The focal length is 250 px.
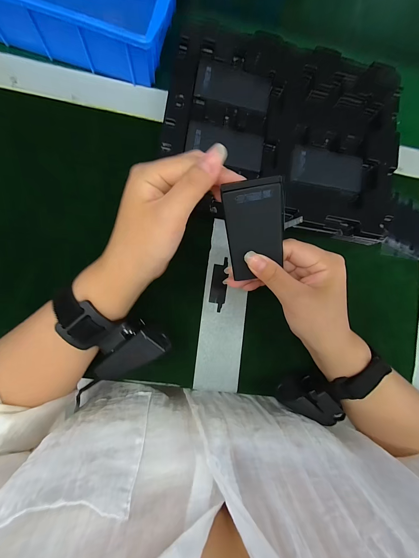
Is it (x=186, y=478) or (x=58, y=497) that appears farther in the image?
(x=186, y=478)

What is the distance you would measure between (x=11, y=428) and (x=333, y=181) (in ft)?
1.274

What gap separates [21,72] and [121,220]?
26.6 cm

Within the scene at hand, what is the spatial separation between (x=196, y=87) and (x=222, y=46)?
6.5cm

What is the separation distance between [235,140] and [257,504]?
0.334 metres

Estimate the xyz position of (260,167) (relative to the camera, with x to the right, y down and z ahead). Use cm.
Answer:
(5.8, -12.7, 28.3)

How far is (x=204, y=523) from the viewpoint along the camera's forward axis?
0.520ft

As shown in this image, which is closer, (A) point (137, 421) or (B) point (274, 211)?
(B) point (274, 211)

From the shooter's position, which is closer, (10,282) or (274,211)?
(274,211)

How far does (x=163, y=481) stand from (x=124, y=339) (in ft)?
0.361

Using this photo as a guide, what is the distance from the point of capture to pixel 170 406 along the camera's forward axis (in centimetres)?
23.2

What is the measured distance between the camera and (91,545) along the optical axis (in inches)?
5.50

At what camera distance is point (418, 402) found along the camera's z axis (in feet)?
0.827

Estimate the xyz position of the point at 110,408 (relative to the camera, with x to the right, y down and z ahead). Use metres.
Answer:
(-0.090, 0.119, 0.227)

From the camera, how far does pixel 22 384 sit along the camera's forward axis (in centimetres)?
20.3

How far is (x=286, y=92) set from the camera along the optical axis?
293 millimetres

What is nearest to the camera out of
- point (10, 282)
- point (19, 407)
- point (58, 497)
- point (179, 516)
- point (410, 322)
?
point (58, 497)

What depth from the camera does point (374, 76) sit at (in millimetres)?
306

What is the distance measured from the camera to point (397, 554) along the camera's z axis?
15.2 centimetres

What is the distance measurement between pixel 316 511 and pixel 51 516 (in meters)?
0.171

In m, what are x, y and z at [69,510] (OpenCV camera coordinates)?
(-0.087, 0.144, 0.155)

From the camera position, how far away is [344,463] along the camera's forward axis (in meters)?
0.209

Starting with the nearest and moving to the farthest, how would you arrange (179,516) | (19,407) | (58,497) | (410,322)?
(58,497) < (179,516) < (19,407) < (410,322)
